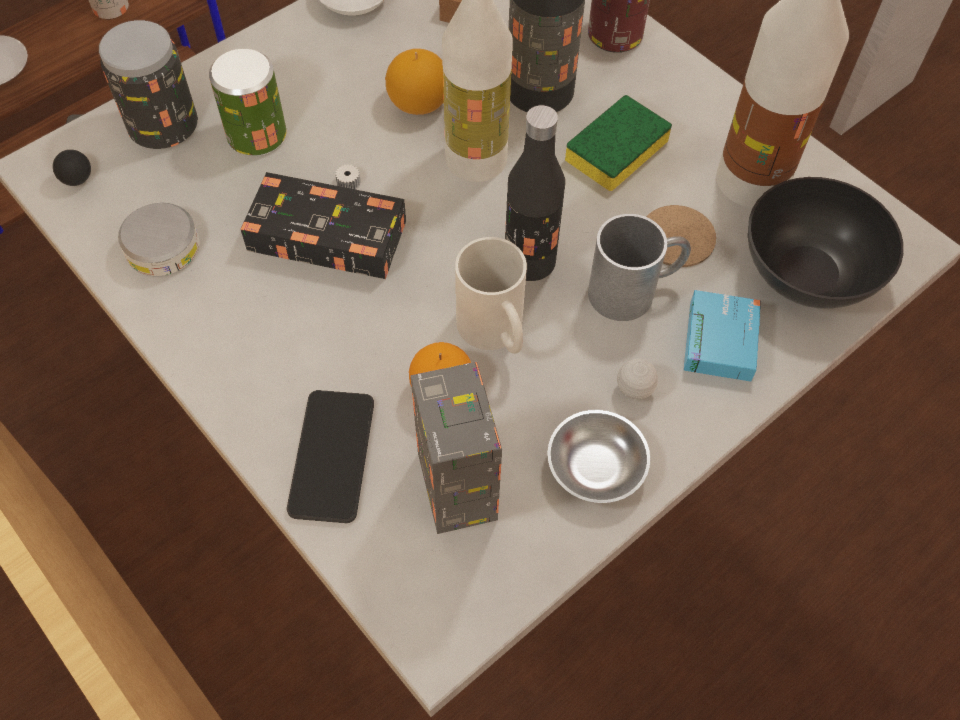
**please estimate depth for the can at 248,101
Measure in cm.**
approx. 119.5 centimeters

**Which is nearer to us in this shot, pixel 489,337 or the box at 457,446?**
the box at 457,446

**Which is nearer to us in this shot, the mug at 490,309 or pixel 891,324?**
the mug at 490,309

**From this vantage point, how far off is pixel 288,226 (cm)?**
approx. 116.9 centimeters

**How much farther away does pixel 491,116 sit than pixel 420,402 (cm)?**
approx. 25.1 centimeters

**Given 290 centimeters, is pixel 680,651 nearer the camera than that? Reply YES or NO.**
YES

